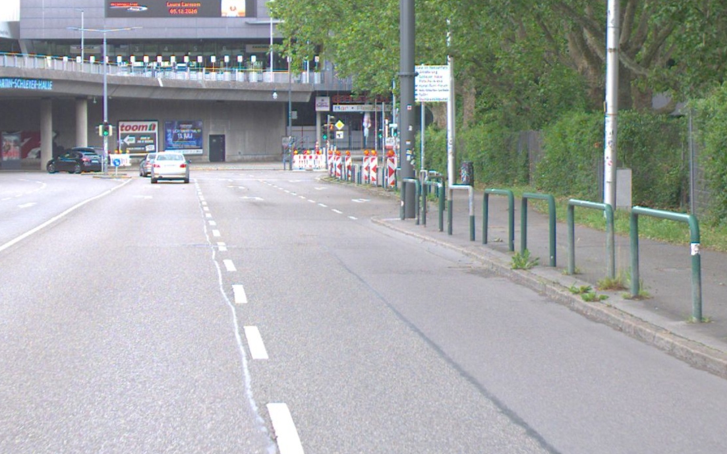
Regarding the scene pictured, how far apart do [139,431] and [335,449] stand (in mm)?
1261

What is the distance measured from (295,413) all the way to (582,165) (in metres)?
49.8

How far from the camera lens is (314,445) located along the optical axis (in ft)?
39.0

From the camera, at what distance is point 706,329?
62.1 ft

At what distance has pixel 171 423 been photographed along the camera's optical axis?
12.8 meters

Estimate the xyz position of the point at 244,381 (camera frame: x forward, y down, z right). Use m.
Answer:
(15.09, 1.03, -0.79)

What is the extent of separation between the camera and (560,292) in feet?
82.6

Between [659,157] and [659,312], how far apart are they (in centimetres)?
2997

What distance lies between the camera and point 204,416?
13.3 m

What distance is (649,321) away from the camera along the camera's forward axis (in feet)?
65.1

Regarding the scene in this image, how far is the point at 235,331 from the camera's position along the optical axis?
19309 millimetres

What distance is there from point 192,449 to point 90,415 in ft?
5.14

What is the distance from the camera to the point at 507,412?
1366cm

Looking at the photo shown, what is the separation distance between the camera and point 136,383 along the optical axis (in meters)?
15.0

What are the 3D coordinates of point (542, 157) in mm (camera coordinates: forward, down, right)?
(78387, -2385, 6186)

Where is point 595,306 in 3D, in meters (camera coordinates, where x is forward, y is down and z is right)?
(22.81, 0.79, 2.34)

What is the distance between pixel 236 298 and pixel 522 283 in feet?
16.5
